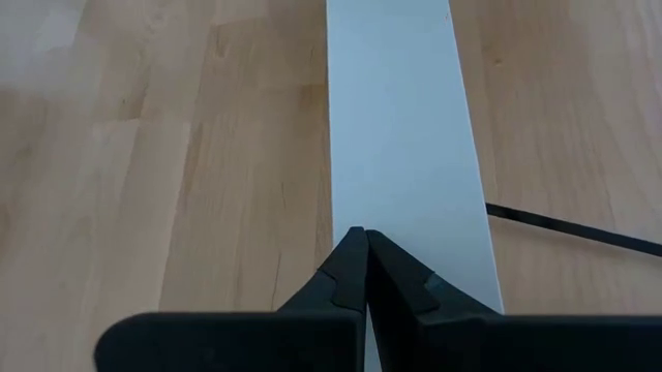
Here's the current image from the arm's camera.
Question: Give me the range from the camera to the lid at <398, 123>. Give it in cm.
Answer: It's 11.9 cm away.

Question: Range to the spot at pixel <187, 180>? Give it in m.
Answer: Somewhere near 0.219 m.

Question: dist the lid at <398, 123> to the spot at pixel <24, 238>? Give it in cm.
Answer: ~27.3 cm

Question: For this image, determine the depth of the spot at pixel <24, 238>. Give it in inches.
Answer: It's 9.2 in away.

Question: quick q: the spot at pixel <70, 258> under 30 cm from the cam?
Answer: Yes

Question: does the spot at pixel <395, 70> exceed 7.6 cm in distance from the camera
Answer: Yes

